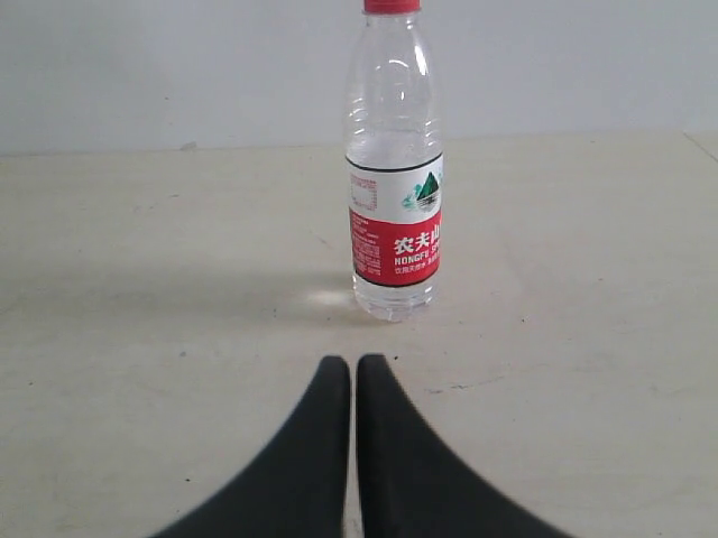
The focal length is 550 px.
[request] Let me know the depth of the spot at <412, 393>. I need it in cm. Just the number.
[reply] 34.8
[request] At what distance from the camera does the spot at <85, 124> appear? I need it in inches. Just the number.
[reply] 26.5
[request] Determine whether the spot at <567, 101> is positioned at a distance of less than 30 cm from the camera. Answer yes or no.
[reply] no
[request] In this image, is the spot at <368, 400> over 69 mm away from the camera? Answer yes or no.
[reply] yes
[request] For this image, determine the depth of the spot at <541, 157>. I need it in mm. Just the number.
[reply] 627
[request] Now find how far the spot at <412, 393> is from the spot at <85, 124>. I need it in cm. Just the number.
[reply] 54.2
